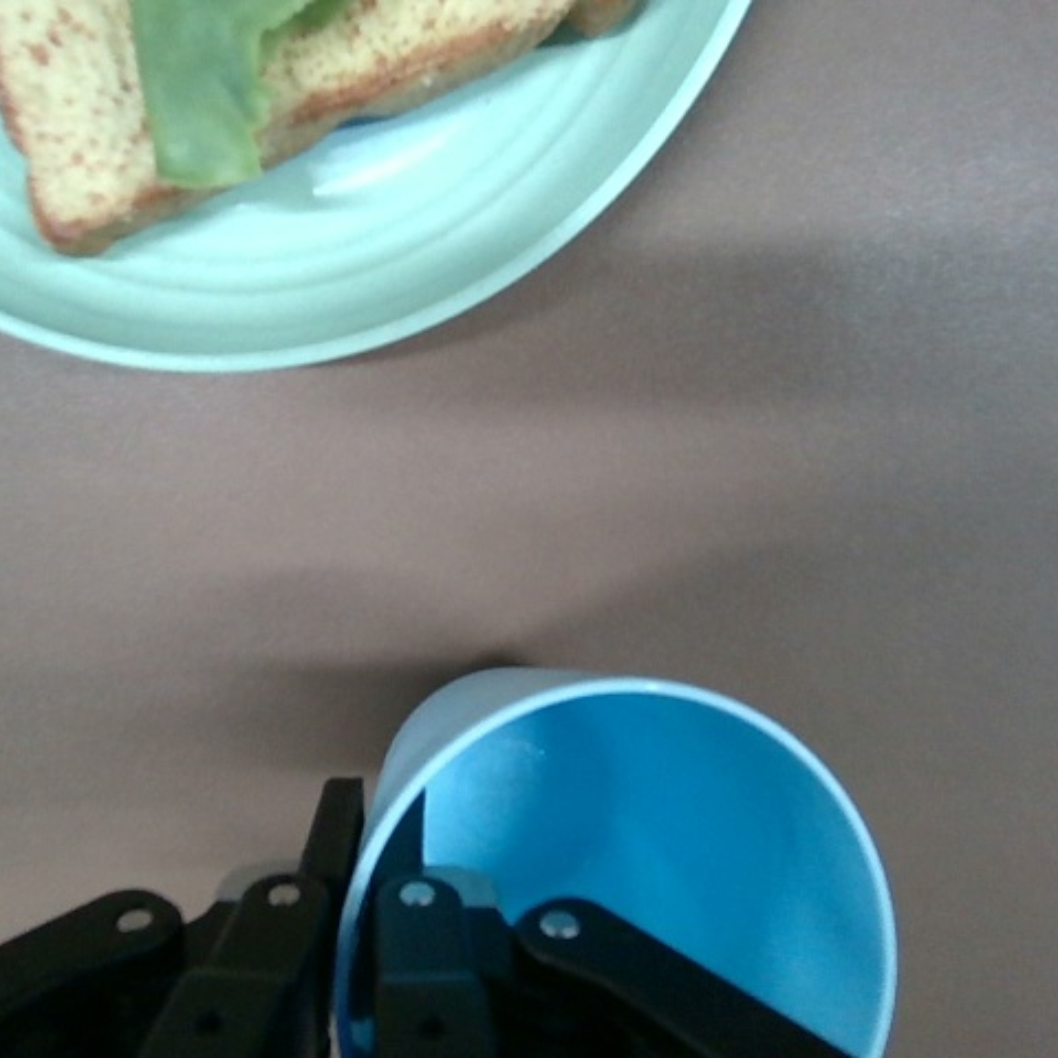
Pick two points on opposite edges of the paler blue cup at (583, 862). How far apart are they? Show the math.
Physical size ≈ 8.0 cm
Endpoints: (360, 862), (880, 862)
Size in pixels = 880 - 360 = 520 px
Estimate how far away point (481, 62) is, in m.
0.15
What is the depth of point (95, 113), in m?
0.14
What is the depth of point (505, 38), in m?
0.14
